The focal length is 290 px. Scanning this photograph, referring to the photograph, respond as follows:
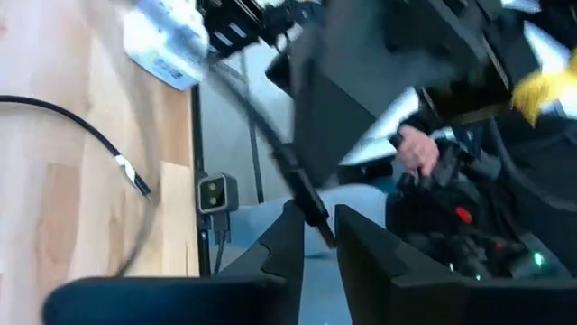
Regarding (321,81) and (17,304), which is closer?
(321,81)

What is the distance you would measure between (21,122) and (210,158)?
1407mm

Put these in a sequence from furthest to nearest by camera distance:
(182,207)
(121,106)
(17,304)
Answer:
1. (182,207)
2. (121,106)
3. (17,304)

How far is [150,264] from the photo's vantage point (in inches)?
12.11

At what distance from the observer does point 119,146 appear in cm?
31.0

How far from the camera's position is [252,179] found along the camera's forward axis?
195.4 centimetres

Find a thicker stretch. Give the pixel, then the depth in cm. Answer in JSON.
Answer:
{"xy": [311, 209], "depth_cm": 10.6}

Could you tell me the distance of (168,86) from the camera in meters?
0.395

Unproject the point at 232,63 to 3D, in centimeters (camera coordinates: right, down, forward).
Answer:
(-42.0, -72.8, 209.7)

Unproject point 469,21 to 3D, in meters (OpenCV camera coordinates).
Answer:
(0.070, -0.056, 0.113)

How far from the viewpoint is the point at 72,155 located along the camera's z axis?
266 mm

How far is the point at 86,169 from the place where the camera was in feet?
0.900

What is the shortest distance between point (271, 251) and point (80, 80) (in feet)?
1.056

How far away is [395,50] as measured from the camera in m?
0.112

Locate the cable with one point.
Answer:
(302, 185)

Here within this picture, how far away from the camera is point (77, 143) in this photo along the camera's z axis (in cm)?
27.4

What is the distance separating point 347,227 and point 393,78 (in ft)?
0.208

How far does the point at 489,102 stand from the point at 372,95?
88 mm

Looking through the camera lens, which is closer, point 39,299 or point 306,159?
point 306,159
